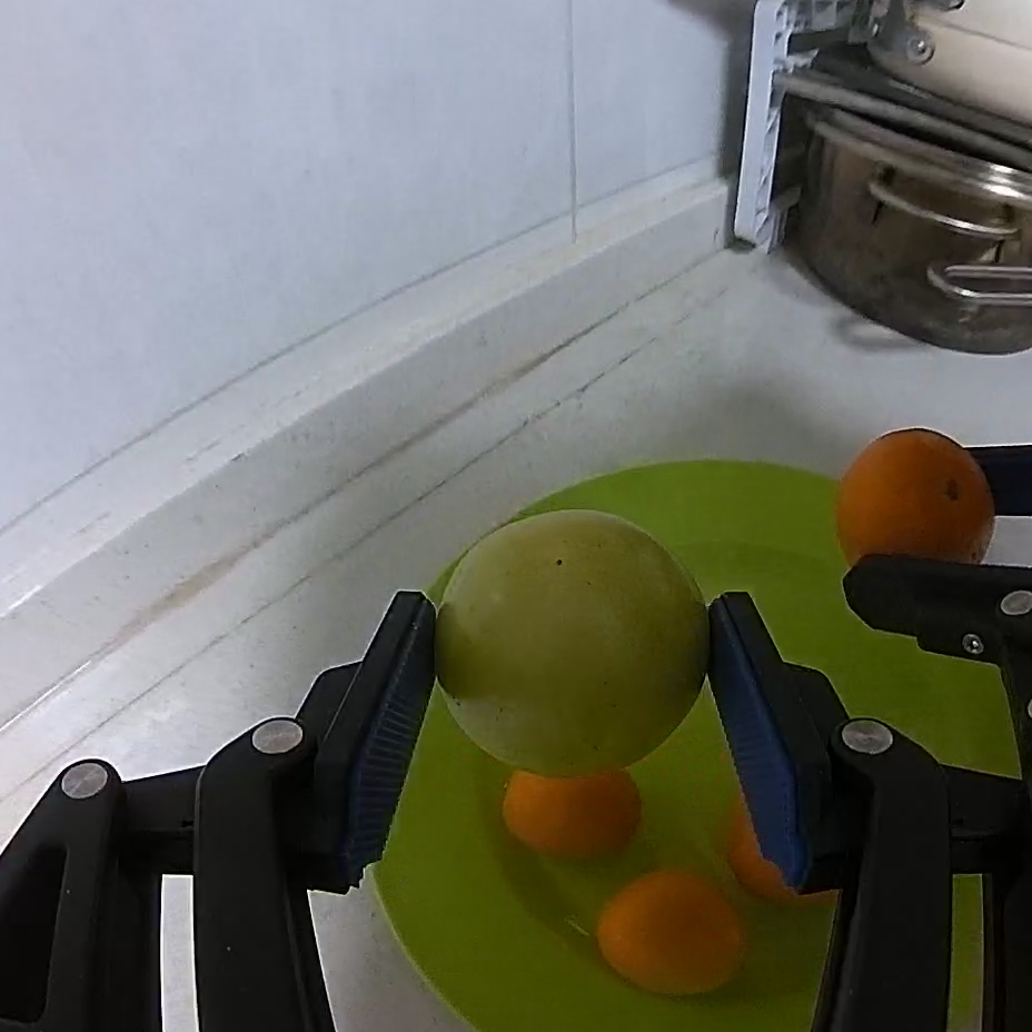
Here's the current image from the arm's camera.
Is the lime-green plate or the white counter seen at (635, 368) the nearer one?
Answer:
The lime-green plate.
width of the green apple?
Answer:
45 millimetres.
